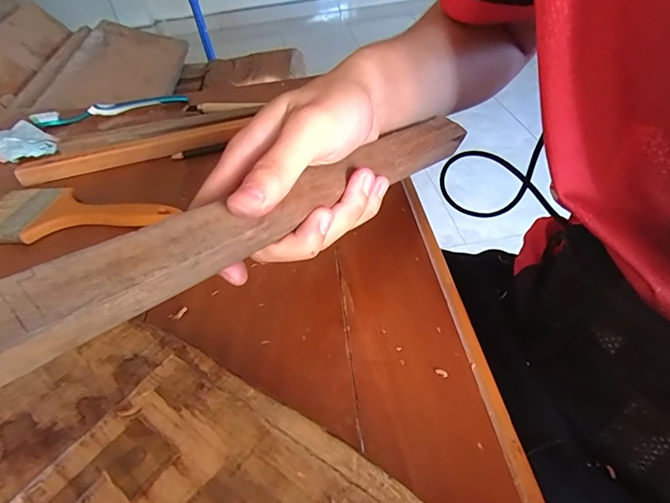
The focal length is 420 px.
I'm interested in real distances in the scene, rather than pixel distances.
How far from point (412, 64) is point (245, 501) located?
11.22 inches

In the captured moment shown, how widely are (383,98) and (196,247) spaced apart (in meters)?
0.168

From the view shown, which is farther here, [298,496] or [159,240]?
[159,240]

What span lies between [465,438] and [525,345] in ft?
0.497

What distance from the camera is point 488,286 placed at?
0.392 metres

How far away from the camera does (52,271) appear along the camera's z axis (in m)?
0.156

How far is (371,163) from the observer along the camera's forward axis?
0.260 m

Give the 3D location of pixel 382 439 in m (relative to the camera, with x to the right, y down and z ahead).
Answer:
(0.024, 0.094, 0.209)

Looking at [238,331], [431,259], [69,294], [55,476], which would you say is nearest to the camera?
[69,294]

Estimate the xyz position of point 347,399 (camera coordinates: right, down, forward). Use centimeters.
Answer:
(0.7, 8.0, 22.6)

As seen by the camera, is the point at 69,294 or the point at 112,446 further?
the point at 112,446

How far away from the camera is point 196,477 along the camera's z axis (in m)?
0.167

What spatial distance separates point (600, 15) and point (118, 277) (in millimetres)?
269

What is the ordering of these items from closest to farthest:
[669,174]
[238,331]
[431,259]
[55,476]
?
[55,476] → [669,174] → [238,331] → [431,259]

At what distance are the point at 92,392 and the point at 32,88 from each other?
133.0cm

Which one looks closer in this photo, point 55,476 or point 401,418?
point 55,476

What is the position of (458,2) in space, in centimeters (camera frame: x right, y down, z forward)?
(10.3, -20.6, 34.4)

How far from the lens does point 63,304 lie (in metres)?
0.150

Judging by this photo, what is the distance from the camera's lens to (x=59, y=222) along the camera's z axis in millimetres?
369

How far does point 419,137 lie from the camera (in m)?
0.298

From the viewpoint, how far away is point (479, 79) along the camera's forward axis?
370mm

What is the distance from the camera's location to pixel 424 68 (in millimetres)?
310

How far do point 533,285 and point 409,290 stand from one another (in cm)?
14.7
